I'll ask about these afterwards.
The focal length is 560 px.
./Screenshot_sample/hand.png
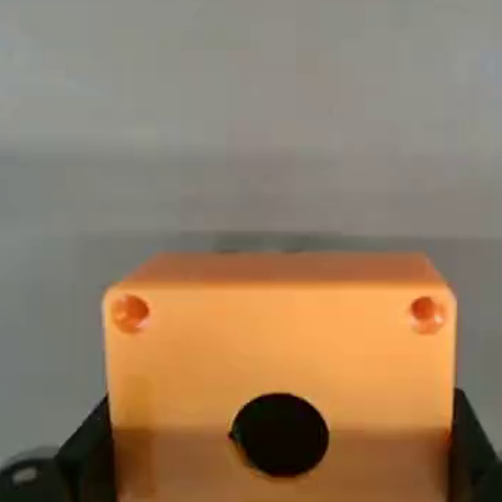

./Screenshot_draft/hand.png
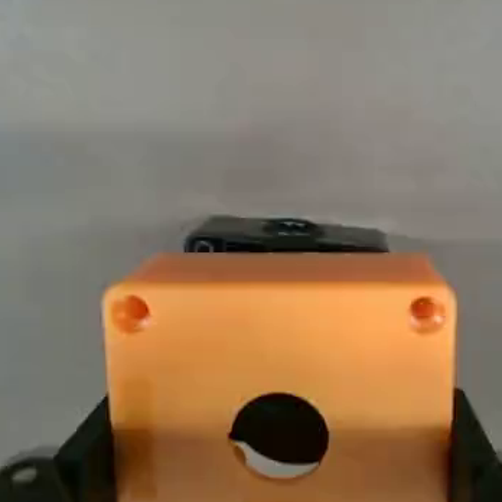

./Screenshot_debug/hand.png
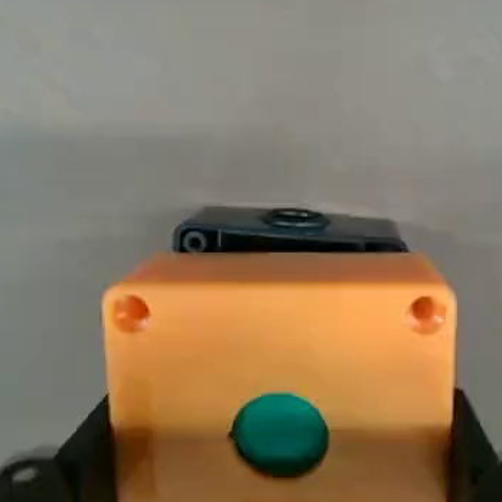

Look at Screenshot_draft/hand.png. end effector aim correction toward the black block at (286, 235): left 0.5 cm, up 4.0 cm
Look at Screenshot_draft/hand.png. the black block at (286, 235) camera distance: 19.5 cm
